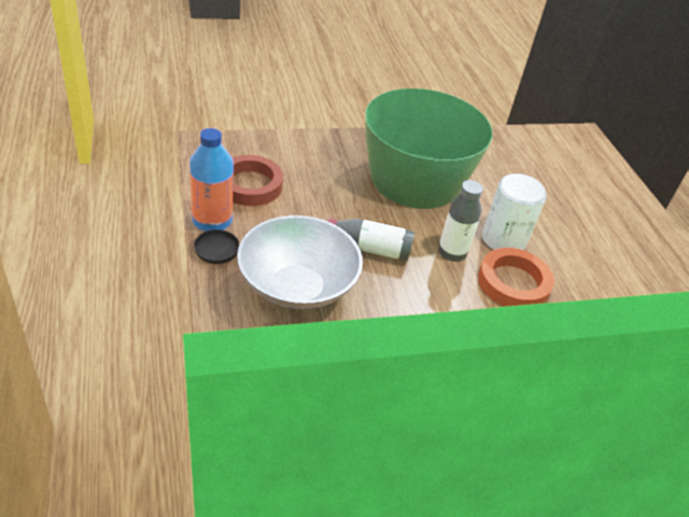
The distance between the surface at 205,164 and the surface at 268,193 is 153 mm.
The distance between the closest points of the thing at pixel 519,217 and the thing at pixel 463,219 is 36 mm.
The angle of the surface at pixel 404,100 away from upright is 10°.
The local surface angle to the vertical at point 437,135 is 14°.
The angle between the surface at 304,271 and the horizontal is 1°.
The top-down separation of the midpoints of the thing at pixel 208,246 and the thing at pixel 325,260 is 137 mm.
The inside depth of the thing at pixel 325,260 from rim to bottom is 52 mm.
